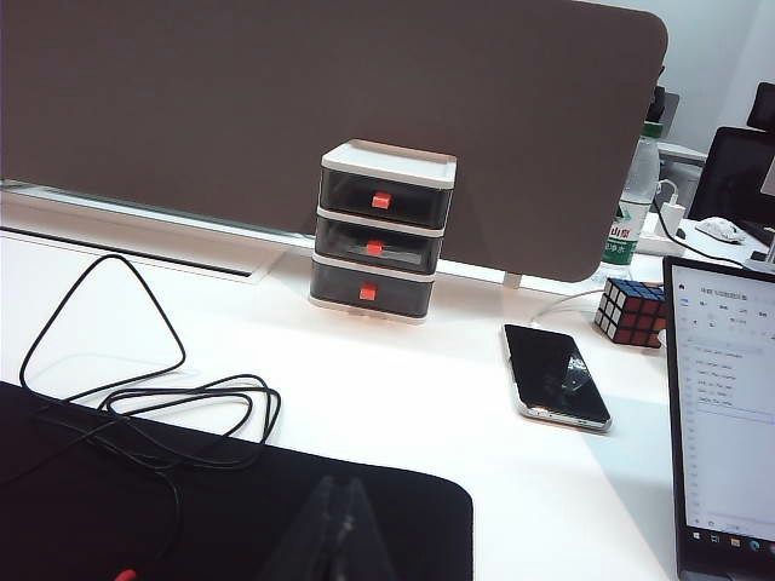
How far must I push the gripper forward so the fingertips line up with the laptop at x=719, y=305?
0.26 m
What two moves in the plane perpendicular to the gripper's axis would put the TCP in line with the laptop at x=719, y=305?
right 0.23 m, down 0.13 m
